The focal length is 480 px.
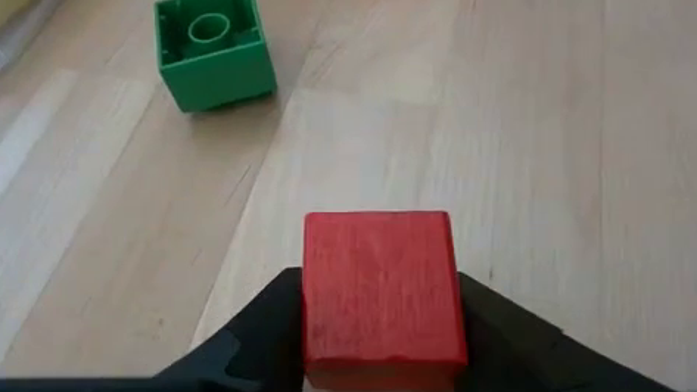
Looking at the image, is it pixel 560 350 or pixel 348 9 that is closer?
pixel 560 350

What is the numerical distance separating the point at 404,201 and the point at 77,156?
0.346 ft

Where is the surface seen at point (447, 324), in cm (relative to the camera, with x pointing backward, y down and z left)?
(-8.6, 2.3, -1.7)

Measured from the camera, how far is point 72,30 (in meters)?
0.182

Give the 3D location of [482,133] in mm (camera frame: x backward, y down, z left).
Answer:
(-143, -18, -39)

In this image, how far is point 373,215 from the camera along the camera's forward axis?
0.097 meters

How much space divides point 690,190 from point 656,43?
5.5 centimetres

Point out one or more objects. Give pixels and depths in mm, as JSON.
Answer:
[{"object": "red cube", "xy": [379, 295], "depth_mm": 88}, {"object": "green one-stud block", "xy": [212, 44], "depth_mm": 141}]

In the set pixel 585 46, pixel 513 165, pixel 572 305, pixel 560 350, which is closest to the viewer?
pixel 560 350

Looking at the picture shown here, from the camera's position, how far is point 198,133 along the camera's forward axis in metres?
0.151

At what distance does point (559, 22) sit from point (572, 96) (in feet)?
0.107

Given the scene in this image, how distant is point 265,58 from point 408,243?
0.077 meters

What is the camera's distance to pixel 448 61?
159 mm

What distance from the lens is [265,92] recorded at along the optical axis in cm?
15.2

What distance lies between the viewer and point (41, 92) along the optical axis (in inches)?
6.52

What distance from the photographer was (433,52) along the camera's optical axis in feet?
0.531

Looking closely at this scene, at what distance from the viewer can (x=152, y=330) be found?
0.118m

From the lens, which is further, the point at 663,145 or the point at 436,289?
the point at 663,145
